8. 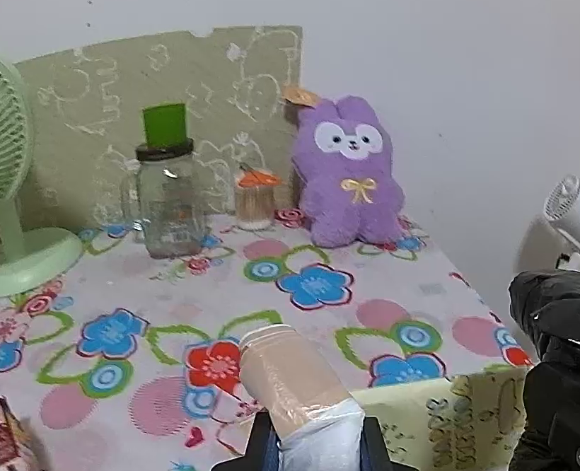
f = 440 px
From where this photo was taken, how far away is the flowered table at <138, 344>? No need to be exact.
38 centimetres.
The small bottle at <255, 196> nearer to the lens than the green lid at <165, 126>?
No.
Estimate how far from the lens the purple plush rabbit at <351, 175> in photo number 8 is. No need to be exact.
54 centimetres.
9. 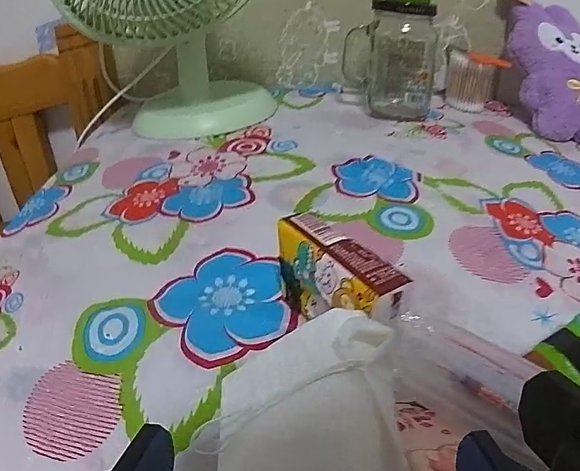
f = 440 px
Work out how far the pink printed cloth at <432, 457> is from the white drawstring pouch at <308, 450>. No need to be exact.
4 centimetres.
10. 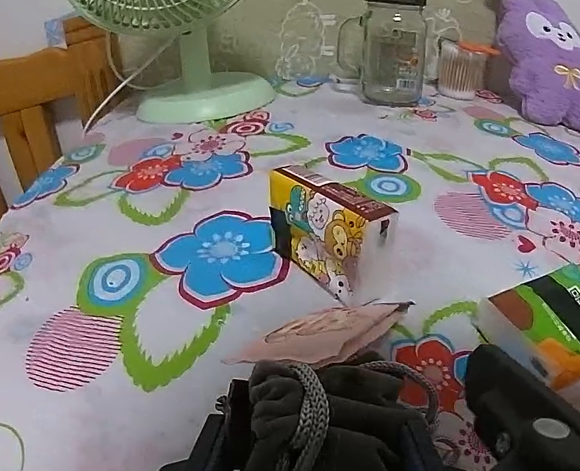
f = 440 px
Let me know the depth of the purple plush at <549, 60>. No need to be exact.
46 centimetres.
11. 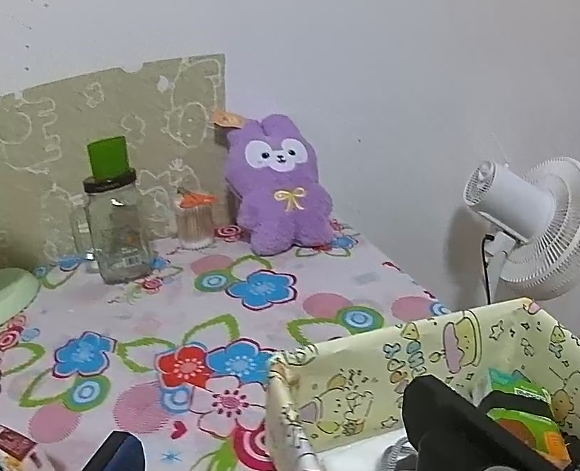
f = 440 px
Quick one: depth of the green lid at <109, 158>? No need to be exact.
51 centimetres.
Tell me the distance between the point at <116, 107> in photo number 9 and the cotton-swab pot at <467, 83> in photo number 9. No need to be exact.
48 centimetres.
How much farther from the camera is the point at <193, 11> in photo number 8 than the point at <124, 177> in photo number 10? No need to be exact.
18 centimetres.
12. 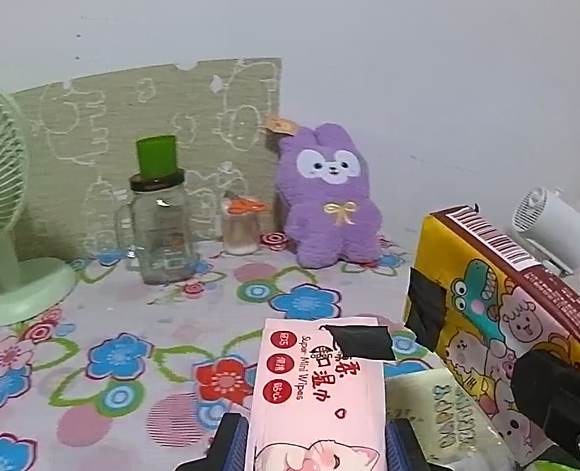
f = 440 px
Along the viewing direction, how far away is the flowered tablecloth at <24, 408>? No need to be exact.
33 centimetres.
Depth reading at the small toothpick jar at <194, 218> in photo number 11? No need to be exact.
62 centimetres.
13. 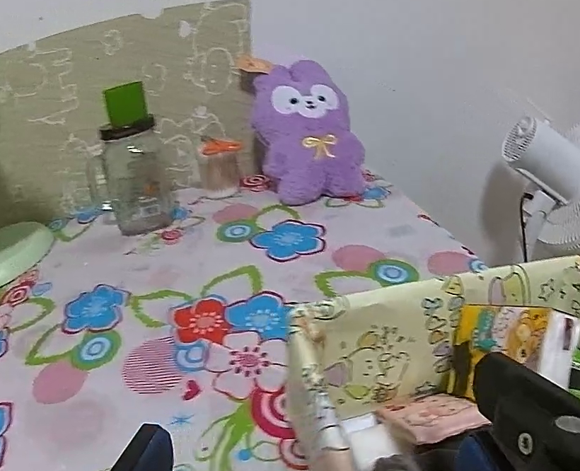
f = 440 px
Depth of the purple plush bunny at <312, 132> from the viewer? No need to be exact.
55 centimetres.
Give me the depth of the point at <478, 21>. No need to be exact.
66 centimetres.
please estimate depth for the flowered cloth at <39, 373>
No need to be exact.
32 centimetres.
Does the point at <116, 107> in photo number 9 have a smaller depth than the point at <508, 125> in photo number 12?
Yes.
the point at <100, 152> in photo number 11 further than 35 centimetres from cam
Yes.
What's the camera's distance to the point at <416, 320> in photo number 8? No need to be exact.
41 centimetres.
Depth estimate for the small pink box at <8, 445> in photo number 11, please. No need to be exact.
23 centimetres.
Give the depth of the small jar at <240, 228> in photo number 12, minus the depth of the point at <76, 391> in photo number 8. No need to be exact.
30 centimetres.
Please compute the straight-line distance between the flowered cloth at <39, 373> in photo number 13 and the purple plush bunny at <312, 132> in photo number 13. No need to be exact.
42 centimetres.
